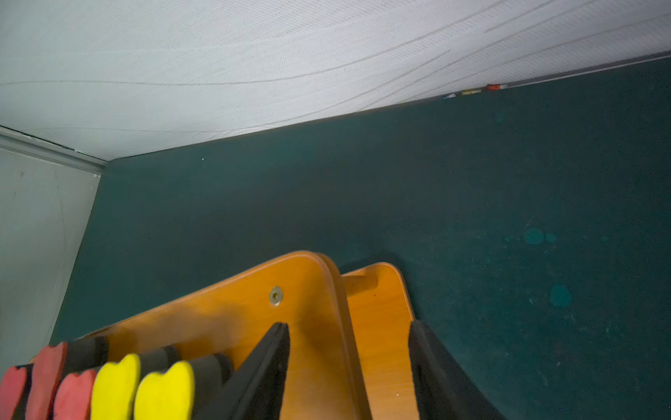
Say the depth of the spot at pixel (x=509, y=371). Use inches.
Approx. 7.1 inches.

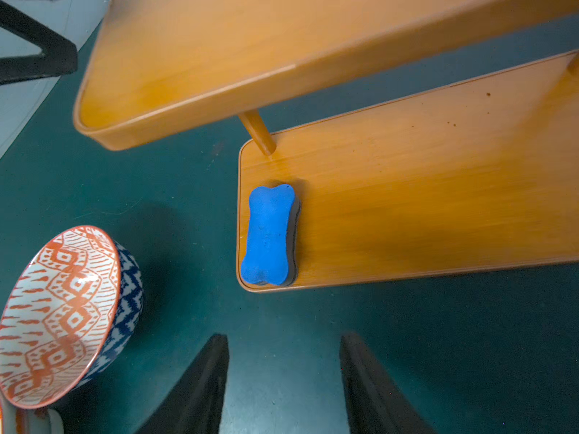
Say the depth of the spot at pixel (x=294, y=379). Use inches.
Approx. 6.7 inches.

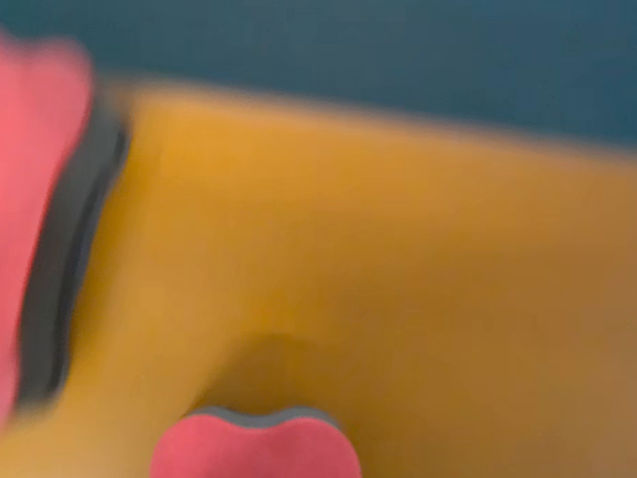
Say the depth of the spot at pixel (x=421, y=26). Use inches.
Approx. 11.4 inches.

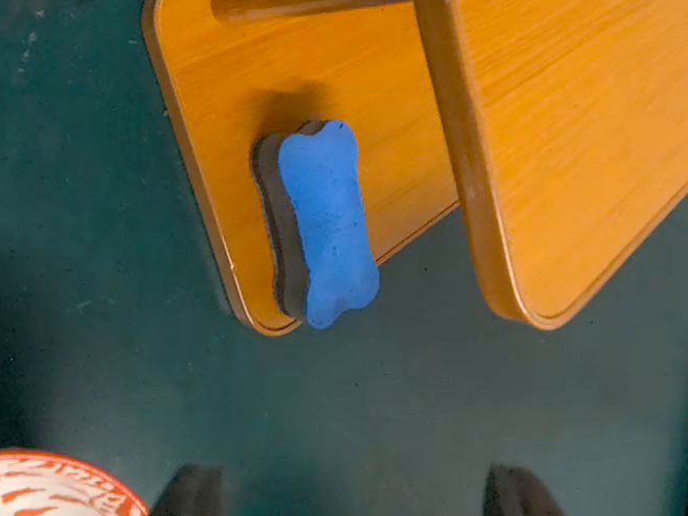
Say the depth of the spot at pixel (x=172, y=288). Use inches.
Approx. 10.1 inches.

